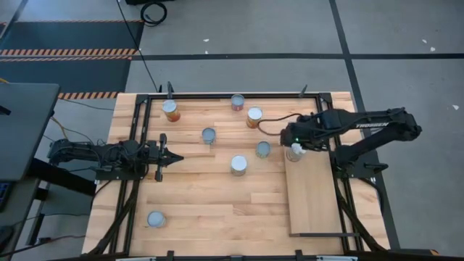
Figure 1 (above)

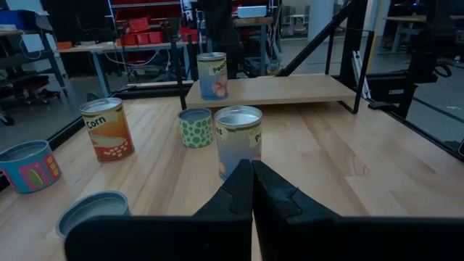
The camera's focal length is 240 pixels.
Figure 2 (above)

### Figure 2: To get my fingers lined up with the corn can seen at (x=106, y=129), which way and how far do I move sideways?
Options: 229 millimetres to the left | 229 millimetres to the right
229 millimetres to the left

